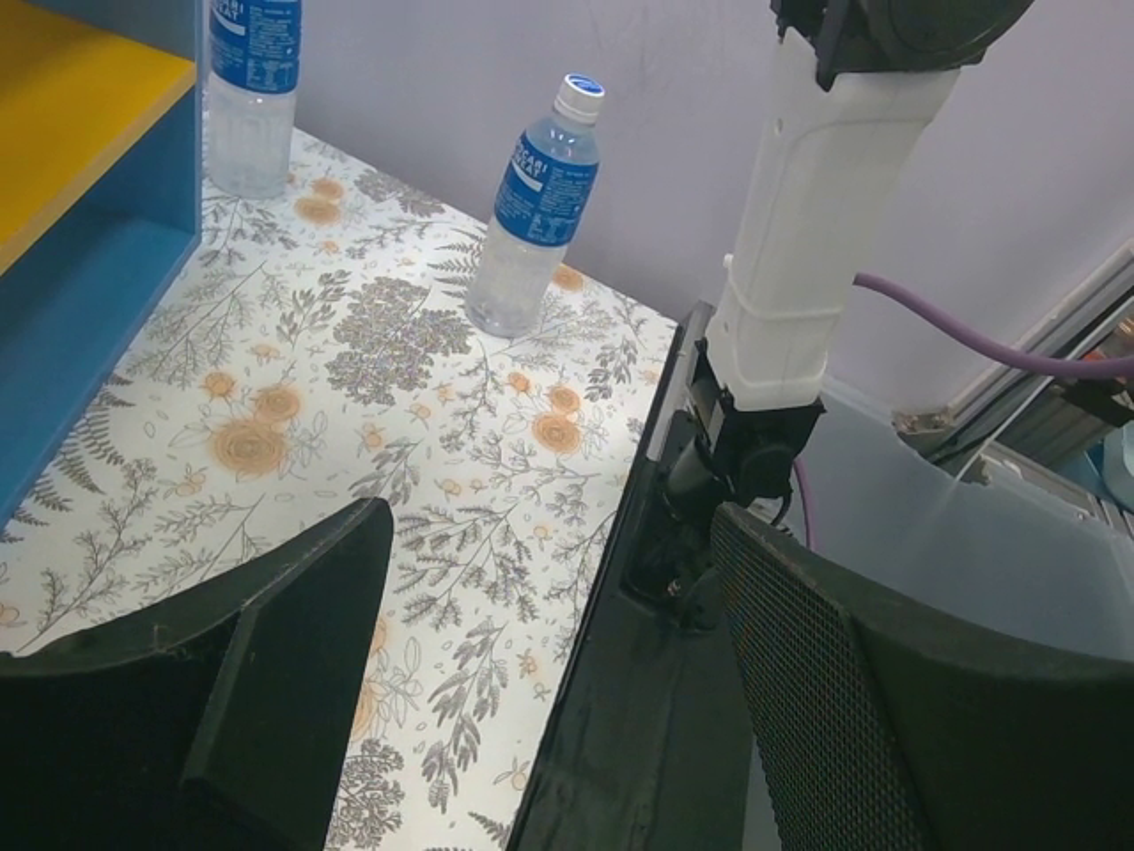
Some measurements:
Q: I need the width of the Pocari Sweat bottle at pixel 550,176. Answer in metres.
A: 0.064 metres
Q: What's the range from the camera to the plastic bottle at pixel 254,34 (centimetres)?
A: 50.4 centimetres
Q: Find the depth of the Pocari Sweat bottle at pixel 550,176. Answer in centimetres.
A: 49.2 centimetres
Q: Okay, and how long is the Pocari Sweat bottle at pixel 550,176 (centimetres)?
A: 20.9 centimetres
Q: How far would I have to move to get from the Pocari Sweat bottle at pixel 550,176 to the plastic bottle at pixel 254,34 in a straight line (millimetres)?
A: 244 millimetres
